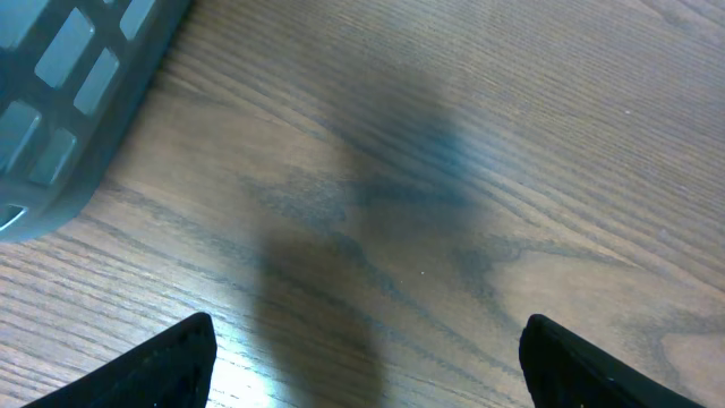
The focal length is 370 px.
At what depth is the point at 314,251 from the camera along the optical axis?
0.188m

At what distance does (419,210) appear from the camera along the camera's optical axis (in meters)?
0.202

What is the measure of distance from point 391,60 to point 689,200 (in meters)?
0.209

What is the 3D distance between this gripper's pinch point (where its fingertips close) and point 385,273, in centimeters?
9.7

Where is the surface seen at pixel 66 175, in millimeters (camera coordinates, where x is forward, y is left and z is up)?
(149, 122, 12)

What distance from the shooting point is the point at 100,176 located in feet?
0.582

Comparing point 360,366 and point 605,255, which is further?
point 605,255

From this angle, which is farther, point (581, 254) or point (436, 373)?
point (581, 254)

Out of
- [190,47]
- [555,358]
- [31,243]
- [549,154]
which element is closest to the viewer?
[555,358]

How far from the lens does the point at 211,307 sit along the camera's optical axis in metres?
0.175

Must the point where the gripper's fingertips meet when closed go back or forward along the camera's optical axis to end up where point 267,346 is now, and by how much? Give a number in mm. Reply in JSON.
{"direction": "forward", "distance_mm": 81}

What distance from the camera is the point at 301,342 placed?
0.179 m

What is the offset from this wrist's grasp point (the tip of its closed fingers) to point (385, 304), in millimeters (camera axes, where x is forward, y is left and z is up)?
(93, -12, -17)

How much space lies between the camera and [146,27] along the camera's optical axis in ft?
0.546

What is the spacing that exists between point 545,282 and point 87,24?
24.0 cm

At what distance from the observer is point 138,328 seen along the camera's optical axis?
0.554ft

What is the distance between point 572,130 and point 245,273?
0.690 ft

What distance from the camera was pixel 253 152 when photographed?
194 millimetres

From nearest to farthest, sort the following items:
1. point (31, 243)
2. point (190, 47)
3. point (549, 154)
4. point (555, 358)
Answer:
1. point (555, 358)
2. point (31, 243)
3. point (190, 47)
4. point (549, 154)

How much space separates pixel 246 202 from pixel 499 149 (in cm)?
14.6

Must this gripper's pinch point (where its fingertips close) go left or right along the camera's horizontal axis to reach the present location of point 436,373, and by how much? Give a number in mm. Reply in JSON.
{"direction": "right", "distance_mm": 37}

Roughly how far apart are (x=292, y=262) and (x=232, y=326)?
1.62 inches

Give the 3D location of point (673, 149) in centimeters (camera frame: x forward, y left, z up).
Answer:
(23.8, -20.2, 3.7)

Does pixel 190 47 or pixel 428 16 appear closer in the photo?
pixel 190 47

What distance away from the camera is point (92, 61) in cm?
13.8

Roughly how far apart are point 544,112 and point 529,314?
122 mm

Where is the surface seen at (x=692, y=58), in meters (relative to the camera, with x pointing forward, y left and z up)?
(0.256, -0.231, 0.103)
